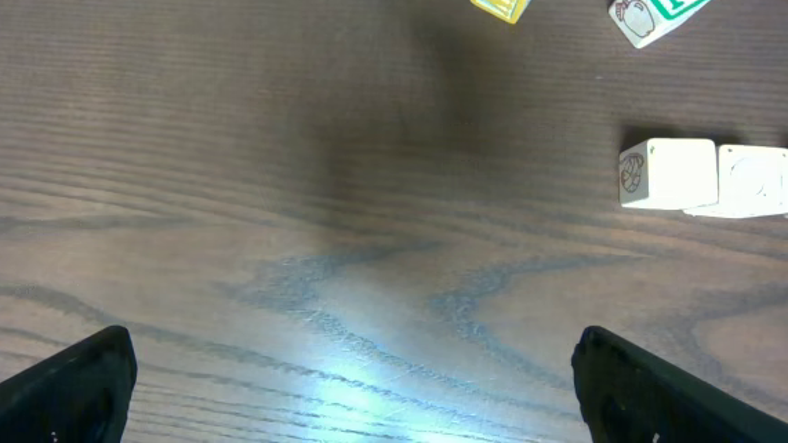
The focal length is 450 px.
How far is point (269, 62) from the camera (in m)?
0.272
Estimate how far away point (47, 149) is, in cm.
28.1
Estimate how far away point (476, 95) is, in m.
0.254
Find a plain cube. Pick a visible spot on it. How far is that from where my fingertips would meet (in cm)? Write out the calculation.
Where the fingertips would meet: pixel (344, 354), depth ~ 9.5 cm
Plain cube: pixel (667, 166), depth ~ 20.7 cm
Ahead = object depth - fingertip depth = 20.7 - 9.5 = 11.2 cm
Right of the fingertips ~ 14.9 cm
Down from the fingertips ~ -4.7 cm
Straight-line distance = sqrt(ahead**2 + right**2 + down**2) = sqrt(11.2**2 + 14.9**2 + (-4.7)**2) = 19.2 cm
